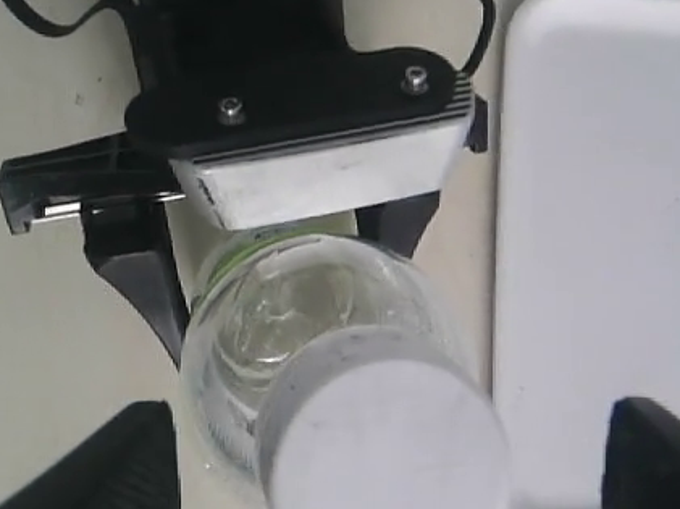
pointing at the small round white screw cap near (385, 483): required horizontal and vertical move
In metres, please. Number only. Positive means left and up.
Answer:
0.002, -0.003
